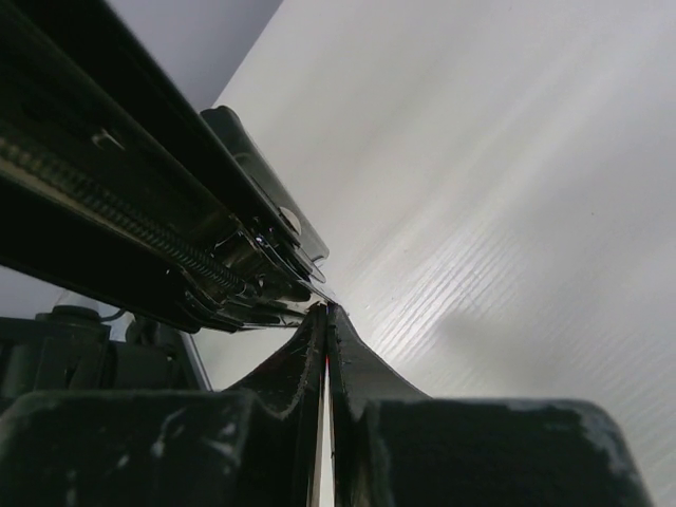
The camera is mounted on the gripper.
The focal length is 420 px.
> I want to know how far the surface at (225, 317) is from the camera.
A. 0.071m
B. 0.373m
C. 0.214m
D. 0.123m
D. 0.123m
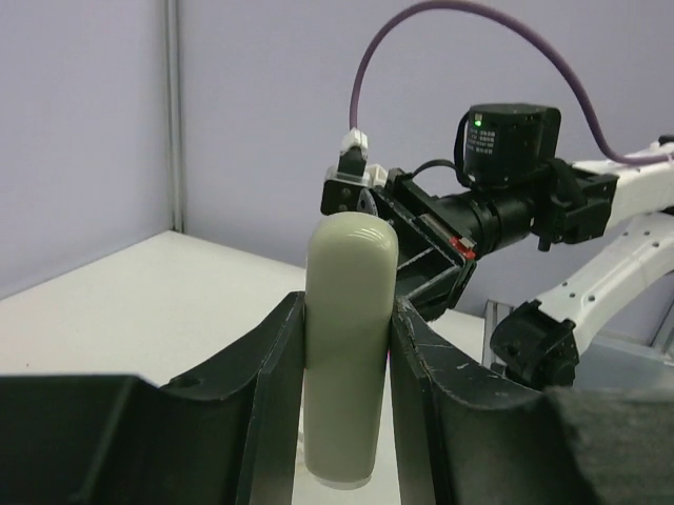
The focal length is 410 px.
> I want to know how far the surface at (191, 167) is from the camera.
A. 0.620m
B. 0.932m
B. 0.932m
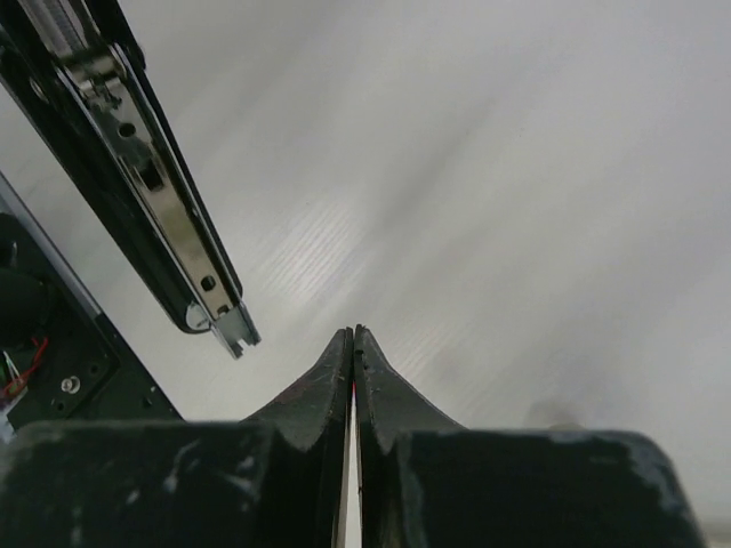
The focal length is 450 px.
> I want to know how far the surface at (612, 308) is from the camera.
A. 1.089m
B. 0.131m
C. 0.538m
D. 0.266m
D. 0.266m
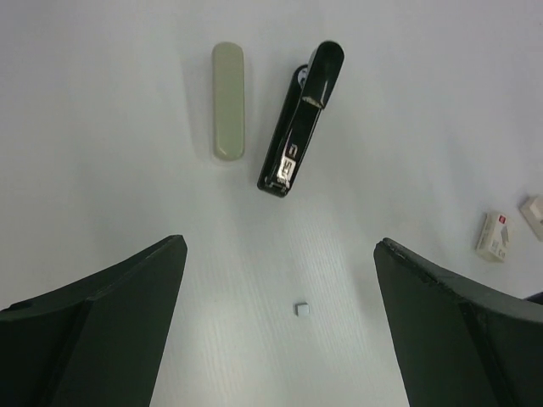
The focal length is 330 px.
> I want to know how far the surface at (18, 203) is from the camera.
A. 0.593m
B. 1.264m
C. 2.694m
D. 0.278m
D. 0.278m
